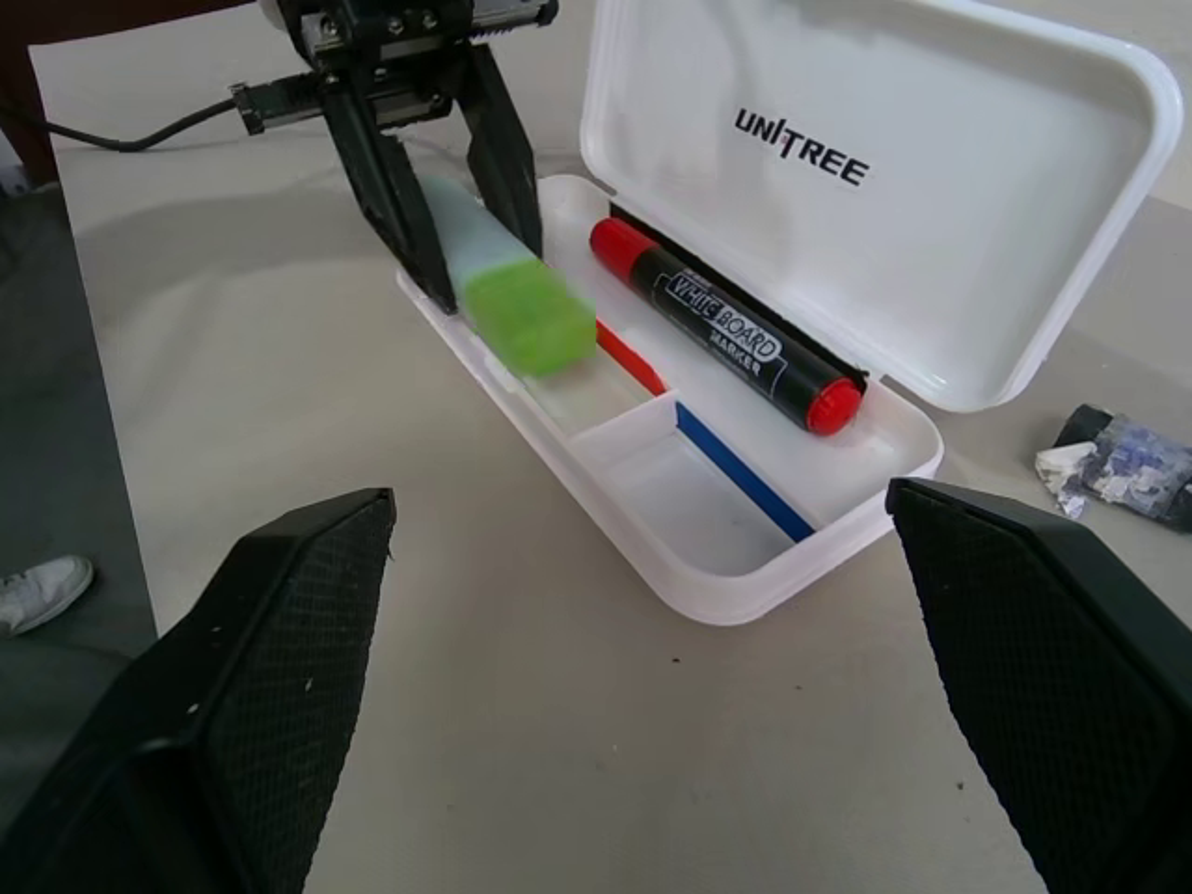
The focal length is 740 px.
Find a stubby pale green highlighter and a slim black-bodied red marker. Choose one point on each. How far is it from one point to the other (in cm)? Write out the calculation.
Stubby pale green highlighter: pixel (518, 306), depth ~ 21.6 cm
Slim black-bodied red marker: pixel (801, 382), depth ~ 21.2 cm
Difference across the image ~ 8.5 cm
Depth difference = 21.6 - 21.2 = 0.4 cm
Total distance = sqrt(difference across the image**2 + depth difference**2) = sqrt(8.5**2 + 0.4**2) = 8.5 cm
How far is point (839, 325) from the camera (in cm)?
22.6
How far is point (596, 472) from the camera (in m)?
0.197
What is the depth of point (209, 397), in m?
0.247
